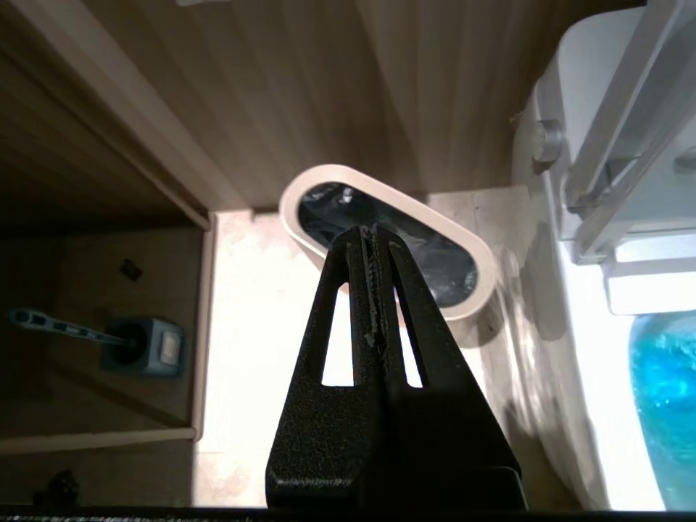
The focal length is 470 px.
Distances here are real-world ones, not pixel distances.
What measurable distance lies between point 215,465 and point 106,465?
0.242m

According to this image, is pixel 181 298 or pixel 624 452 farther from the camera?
pixel 181 298

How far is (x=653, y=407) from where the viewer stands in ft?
2.101

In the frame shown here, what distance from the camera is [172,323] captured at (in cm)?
100.0

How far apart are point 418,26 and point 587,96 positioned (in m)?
0.206

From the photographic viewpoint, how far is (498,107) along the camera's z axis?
28.37 inches

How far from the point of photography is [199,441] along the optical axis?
36.18 inches

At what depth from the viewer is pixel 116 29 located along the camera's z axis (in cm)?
53.8

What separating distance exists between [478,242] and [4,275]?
3.710 ft

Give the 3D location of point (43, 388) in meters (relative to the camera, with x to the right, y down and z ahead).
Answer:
(-0.683, 0.285, 1.011)

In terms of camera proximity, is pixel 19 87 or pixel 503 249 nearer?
pixel 19 87

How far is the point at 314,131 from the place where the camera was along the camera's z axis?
30.19 inches

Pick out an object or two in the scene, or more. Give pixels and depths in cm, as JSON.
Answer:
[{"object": "bowl", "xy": [593, 376], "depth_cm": 47.1}, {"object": "wooden niche", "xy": [150, 347], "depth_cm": 85.7}, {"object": "toilet", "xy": [581, 348], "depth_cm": 48.0}]

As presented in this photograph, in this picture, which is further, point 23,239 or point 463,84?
point 23,239

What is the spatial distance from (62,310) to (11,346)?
0.150m

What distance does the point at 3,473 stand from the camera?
3.158 ft

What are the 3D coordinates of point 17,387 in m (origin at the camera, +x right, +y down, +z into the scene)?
(-0.752, 0.287, 1.022)

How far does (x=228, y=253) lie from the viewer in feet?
3.404
